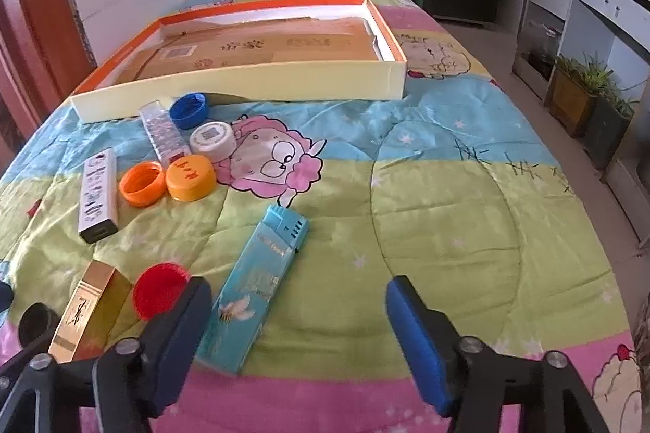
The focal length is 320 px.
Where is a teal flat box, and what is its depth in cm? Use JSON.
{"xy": [257, 292], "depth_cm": 12.8}
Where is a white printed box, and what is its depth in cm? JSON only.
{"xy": [98, 196], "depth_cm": 17.5}
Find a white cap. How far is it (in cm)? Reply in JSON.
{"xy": [213, 141], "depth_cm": 19.5}
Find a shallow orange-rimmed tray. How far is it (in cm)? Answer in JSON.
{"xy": [241, 89], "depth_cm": 23.4}
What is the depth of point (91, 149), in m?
0.23
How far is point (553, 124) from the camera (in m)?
1.05
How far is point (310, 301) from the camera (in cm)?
13.2
